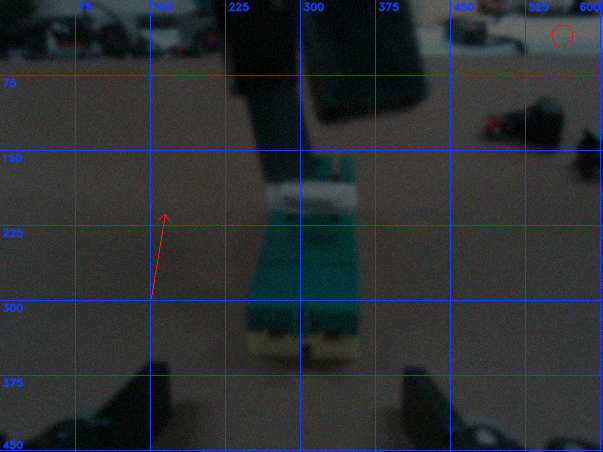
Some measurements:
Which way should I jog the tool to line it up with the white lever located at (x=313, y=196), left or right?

right

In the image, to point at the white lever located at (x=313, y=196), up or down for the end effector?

up

